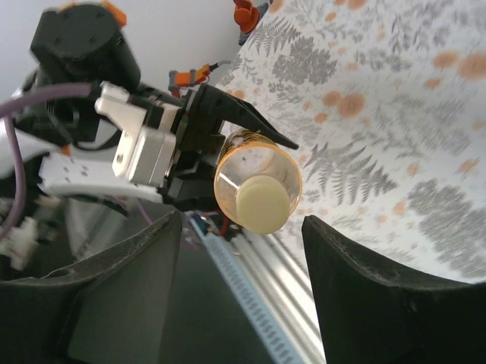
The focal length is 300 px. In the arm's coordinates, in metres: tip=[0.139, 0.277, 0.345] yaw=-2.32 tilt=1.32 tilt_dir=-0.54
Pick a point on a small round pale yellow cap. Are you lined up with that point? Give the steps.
Small round pale yellow cap: at (262, 205)
Going straight down, the gripper lands at: (264, 226)
Offset right in the image ≈ 0.003 m
Offset up in the image ≈ 0.011 m
Image right, in the arm's axes = (cos(yaw), sin(yaw)) = (cos(-2.32), sin(-2.32)) = (-0.681, -0.732)
Image up, in the arm's axes = (-sin(yaw), cos(yaw)) = (0.732, -0.681)
Move = offset right × image right + offset up × image up = 0.003 × (-0.681, -0.732) + 0.011 × (0.732, -0.681) = (0.006, -0.010) m
New position = tip + move = (0.139, 0.277) + (0.006, -0.010) = (0.145, 0.267) m
Length of the move = √(0.006² + (-0.010)²) = 0.012 m
Lined up (within 0.02 m)? 0.012 < 0.02, so yes
